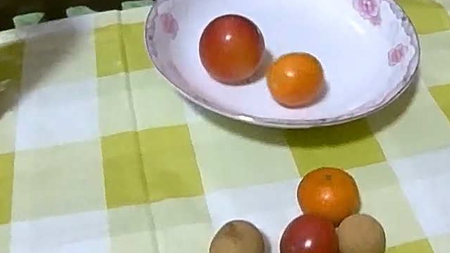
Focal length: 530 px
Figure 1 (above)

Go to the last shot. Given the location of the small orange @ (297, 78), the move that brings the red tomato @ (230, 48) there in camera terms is 4.2 centimetres to the right, 2.0 centimetres down and 0.4 centimetres back.
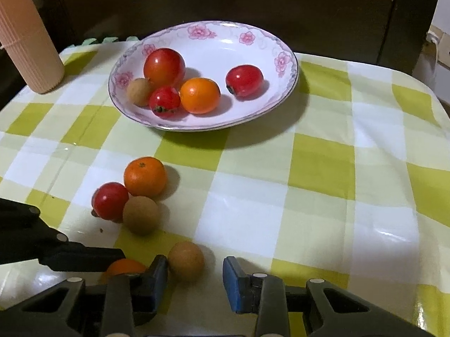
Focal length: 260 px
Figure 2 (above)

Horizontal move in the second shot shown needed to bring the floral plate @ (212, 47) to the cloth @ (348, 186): right.
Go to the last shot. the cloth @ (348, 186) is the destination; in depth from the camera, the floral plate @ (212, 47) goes closer
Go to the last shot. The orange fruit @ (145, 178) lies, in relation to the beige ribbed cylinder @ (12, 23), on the right side of it in the image.
